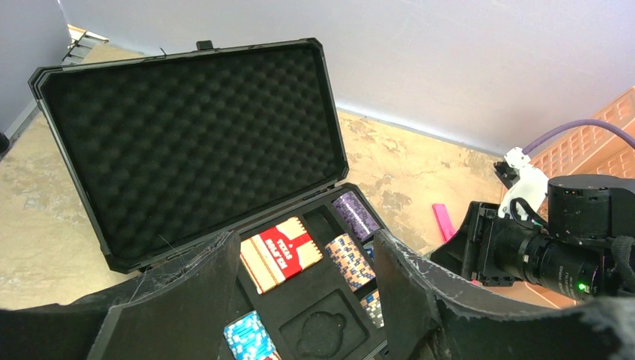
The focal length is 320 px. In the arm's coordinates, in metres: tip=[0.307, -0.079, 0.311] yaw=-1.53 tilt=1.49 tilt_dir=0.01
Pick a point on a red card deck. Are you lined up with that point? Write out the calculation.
Red card deck: pixel (281, 251)
Where the gripper would land, going straight down: (240, 339)
Offset right in the picture ≈ 0.035 m
Offset up in the picture ≈ 0.104 m
Picture right, in the arm's axes = (cos(yaw), sin(yaw)) = (cos(-1.53), sin(-1.53)) = (0.041, -0.999)
Picture up, in the arm's axes = (-sin(yaw), cos(yaw)) = (0.999, 0.041)
Move = offset right · picture right + offset up · picture up = 0.035 · (0.041, -0.999) + 0.104 · (0.999, 0.041) = (0.105, -0.031) m
Target = tip + move = (0.307, -0.079) + (0.105, -0.031) = (0.412, -0.110) m
Distance to move = √(0.105² + (-0.031)²) = 0.109 m
Lined up (within 0.02 m)? 0.109 ≥ 0.02, so no
